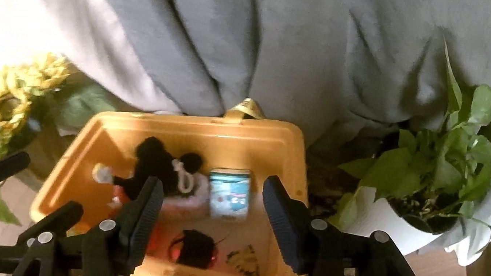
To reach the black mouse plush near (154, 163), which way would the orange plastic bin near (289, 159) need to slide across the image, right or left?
left
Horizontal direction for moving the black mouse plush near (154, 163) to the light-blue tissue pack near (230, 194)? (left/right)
right
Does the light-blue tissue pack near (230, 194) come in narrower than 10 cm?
yes
